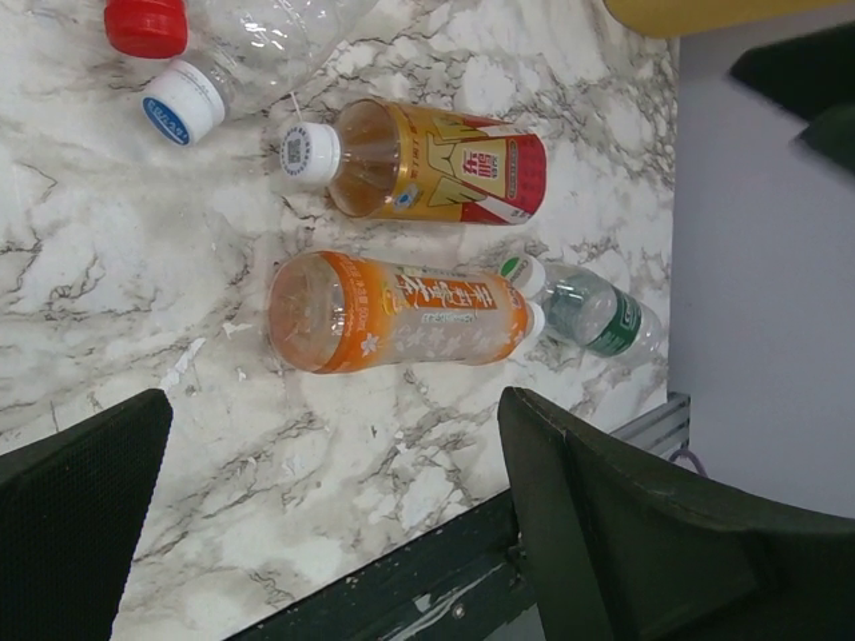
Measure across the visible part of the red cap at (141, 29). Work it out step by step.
Physical span: about 3.1 cm
Endpoints: (106, 29), (186, 29)
Span in the image = 186 - 106 = 80 px
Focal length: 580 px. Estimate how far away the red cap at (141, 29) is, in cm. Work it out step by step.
Distance = focal length * physical span / span in the image = 580 * 3.1 / 80 = 22.5 cm
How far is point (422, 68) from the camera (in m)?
0.394
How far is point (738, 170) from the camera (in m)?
0.685
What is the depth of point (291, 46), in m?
0.305
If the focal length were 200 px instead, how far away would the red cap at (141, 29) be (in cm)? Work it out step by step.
Distance = focal length * physical span / span in the image = 200 * 3.1 / 80 = 7.8 cm
